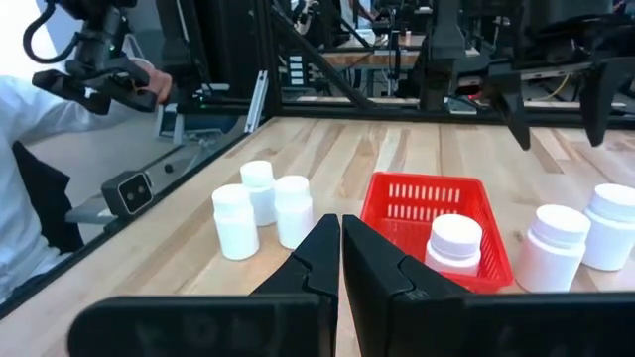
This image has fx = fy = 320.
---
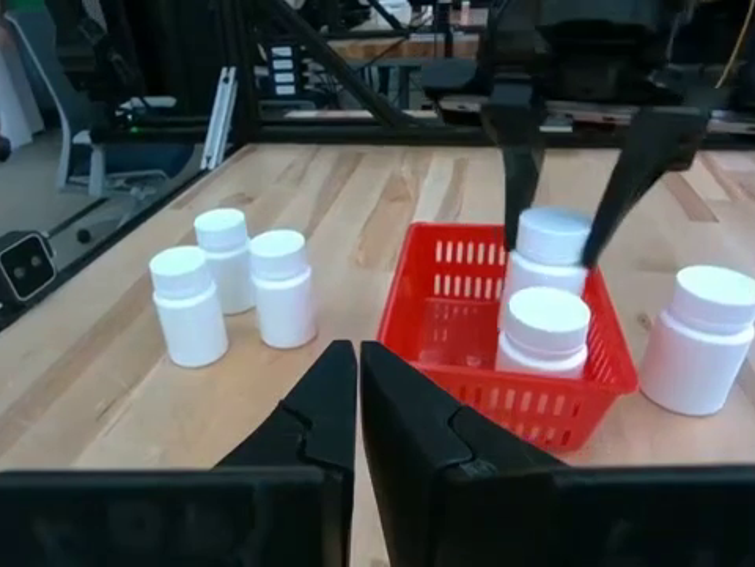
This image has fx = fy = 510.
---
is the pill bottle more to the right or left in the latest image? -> right
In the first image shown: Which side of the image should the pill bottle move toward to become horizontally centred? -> left
